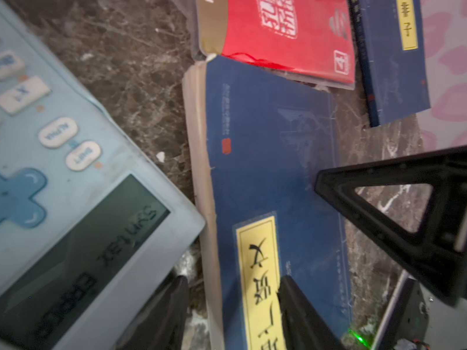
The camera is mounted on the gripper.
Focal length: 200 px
Is the light blue calculator located at x=79, y=226 located left or right of the gripper in the camera view?
left

In the camera view, which horizontal direction from the book located at x=260, y=119 is the gripper in?
left

What is the depth of the light blue calculator located at x=79, y=226 relative to the book located at x=260, y=119, as seen from the camera: closer or farther?
closer

To reach the light blue calculator located at x=79, y=226, which vertical direction in the picture must the book located at x=260, y=119 travel?
down

